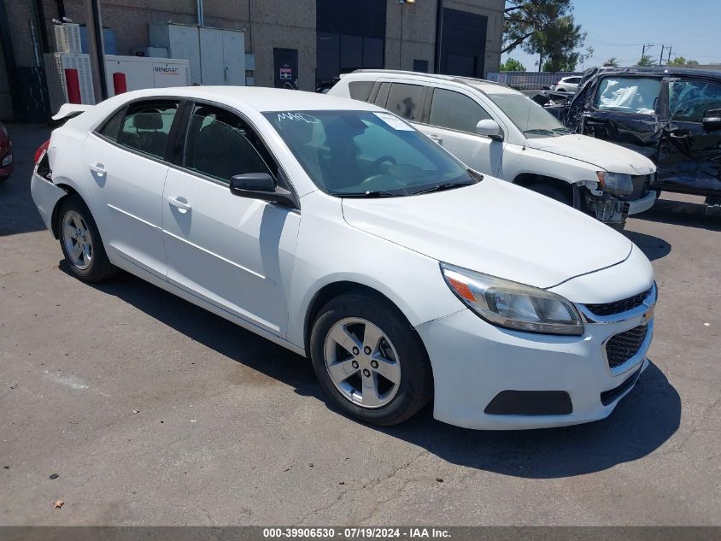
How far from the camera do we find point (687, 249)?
290 inches

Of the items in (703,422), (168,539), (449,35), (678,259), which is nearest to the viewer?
(168,539)

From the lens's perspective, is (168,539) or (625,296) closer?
(168,539)

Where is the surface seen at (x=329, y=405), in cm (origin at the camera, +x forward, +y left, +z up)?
(362, 18, -77)

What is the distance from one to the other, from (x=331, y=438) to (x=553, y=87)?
98.5ft

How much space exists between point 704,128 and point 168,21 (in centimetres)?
1249

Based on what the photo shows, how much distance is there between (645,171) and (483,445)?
5008 millimetres

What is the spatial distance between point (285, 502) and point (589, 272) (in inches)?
72.6

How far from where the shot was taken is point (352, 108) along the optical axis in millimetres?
4473

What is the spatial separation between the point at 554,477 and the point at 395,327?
105 cm

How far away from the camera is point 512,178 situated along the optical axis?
701cm

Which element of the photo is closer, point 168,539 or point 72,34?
point 168,539

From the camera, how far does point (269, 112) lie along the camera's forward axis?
3946 mm

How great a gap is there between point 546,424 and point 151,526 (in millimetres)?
1855

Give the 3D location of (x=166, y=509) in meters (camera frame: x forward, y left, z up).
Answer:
(2.73, 0.84, -1.03)

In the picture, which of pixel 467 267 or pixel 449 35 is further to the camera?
pixel 449 35

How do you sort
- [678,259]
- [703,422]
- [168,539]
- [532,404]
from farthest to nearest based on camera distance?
[678,259]
[703,422]
[532,404]
[168,539]

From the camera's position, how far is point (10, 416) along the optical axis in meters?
3.39

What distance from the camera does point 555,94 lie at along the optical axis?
60.8 ft

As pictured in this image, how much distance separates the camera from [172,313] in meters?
4.84

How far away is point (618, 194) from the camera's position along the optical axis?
6.61 metres

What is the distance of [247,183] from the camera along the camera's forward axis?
349cm

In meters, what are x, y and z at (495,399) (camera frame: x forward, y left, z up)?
(2.99, -0.64, -0.61)
